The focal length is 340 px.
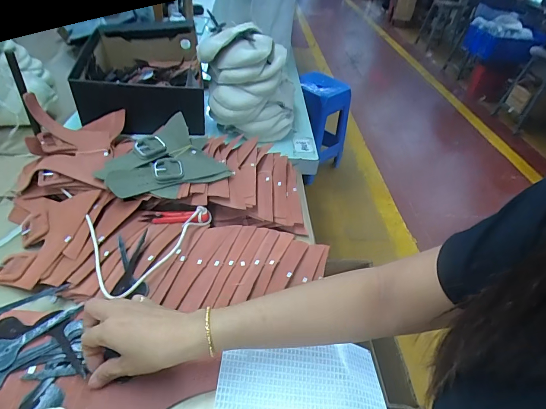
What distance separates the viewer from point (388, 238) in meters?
1.648

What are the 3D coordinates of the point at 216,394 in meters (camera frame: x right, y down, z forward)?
(-0.063, 0.212, 0.381)

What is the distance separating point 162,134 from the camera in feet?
1.912

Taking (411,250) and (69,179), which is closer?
(69,179)

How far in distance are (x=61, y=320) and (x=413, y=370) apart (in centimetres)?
63.8

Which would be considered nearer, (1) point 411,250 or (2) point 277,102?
(2) point 277,102

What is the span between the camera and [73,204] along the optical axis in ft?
1.680

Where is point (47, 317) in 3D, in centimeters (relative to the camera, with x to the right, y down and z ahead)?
(-26.5, 13.2, 40.0)

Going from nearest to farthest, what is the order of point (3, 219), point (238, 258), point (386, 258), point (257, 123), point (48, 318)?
point (48, 318) < point (238, 258) < point (3, 219) < point (257, 123) < point (386, 258)

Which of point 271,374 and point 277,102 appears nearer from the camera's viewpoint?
point 271,374

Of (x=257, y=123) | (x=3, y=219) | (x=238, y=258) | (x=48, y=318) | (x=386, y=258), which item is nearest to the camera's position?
(x=48, y=318)

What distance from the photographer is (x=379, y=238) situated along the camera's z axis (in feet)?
5.318

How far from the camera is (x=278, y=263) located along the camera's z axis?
1.622 feet

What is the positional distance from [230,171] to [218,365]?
11.51 inches

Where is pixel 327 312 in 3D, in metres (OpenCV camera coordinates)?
(0.056, 0.112, 0.355)

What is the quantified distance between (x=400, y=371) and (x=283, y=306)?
39.6 centimetres

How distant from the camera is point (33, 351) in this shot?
0.367 metres

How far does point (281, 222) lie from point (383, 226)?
1.247m

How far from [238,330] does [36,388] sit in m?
0.212

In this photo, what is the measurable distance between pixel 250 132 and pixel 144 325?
0.467 m

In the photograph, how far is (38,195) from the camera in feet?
1.782

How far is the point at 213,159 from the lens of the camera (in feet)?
1.907

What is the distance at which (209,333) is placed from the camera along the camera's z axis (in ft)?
1.092
